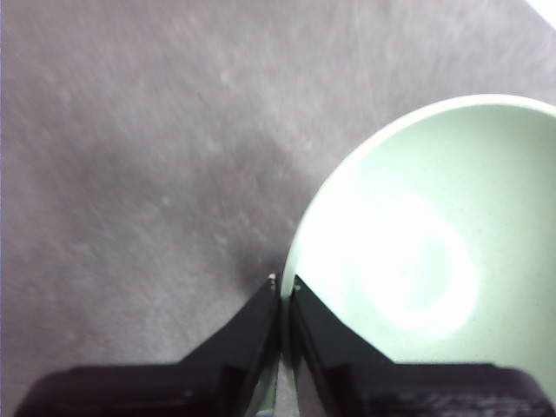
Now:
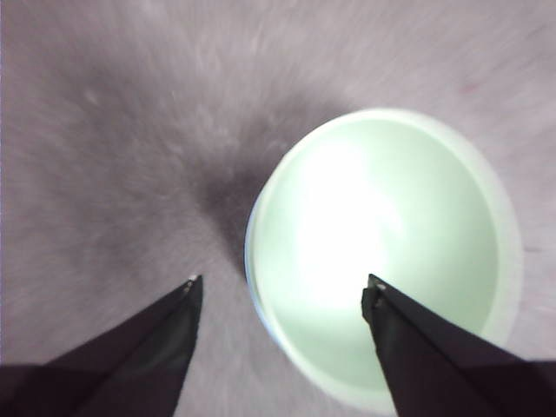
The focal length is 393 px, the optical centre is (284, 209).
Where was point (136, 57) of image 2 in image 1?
[199, 175]
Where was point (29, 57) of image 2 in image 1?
[125, 170]
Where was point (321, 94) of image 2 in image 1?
hidden
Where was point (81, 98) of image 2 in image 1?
[159, 201]
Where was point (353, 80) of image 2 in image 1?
hidden
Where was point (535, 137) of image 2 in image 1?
hidden
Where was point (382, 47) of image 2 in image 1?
hidden
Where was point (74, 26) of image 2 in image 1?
[158, 152]
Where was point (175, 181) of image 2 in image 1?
[219, 264]
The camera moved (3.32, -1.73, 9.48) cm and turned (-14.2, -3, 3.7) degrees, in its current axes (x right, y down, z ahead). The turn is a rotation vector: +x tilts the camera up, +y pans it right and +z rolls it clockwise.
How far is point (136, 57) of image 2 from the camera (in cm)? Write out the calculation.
Match in image 1: (199, 175)
Lens distortion: small
Corrected for the turn = (199, 175) rotated by (14.2, 3, -3.7) degrees = (211, 79)
Shift in x = 211 - 136 = 75 px
Pixels from centre = 211 - 284 = -73 px
Depth = (focal length × move right - pixels from centre × move ahead) / shift = (393 × 3.32 - (-73) × 9.48) / 75 = (1304.76 - (-692.04)) / 75 = 1996.8 / 75 = 26.6 cm
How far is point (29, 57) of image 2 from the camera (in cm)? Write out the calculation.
Match in image 1: (125, 170)
Lens distortion: small
Corrected for the turn = (125, 170) rotated by (14.2, 3, -3.7) degrees = (135, 79)
Shift in x = 135 - 29 = 106 px
Pixels from centre = 135 - 284 = -149 px
Depth = (focal length × move right - pixels from centre × move ahead) / shift = (393 × 3.32 - (-149) × 9.48) / 106 = (1304.76 - (-1412.52)) / 106 = 2717.28 / 106 = 25.6 cm
